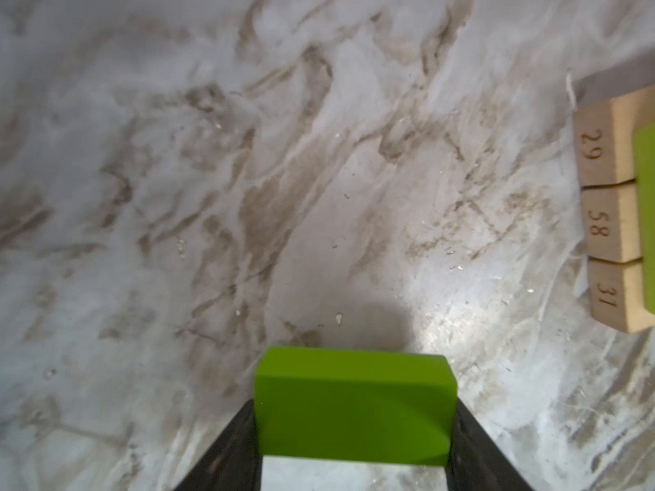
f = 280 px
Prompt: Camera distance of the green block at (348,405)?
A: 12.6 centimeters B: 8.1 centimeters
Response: B: 8.1 centimeters

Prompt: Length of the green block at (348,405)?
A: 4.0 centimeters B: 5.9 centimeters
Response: B: 5.9 centimeters

